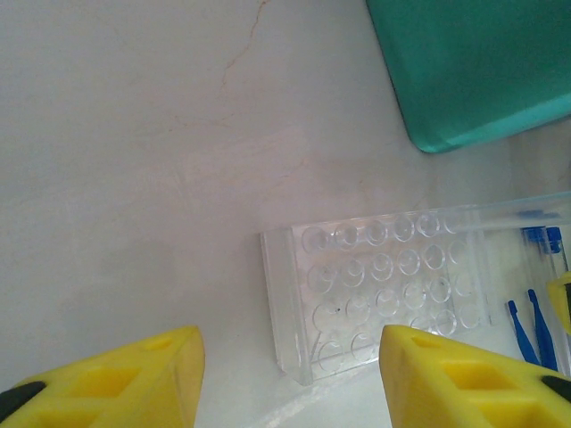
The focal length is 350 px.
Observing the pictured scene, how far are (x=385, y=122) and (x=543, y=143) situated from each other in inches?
6.69

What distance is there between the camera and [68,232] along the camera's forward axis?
16.5 cm

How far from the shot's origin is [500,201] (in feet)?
0.908

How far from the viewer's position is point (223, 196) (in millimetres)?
195

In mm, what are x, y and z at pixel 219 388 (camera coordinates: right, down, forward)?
(-35, 91, 181)

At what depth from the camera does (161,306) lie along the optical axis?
0.176 m

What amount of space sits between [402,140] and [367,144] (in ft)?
0.101

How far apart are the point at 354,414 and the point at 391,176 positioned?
15.2 centimetres

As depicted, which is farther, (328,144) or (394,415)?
(328,144)

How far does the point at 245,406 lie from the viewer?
0.605ft

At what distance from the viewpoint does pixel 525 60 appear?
0.537ft

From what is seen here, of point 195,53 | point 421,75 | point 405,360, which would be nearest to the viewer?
point 405,360

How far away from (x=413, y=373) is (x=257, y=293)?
0.131 m

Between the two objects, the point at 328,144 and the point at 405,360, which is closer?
the point at 405,360

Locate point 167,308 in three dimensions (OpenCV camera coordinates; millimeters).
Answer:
(-60, 48, 177)

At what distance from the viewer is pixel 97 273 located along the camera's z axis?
167mm

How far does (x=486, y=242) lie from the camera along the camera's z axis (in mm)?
265

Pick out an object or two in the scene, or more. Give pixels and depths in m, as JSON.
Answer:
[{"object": "rack", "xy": [384, 285], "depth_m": 0.194}]
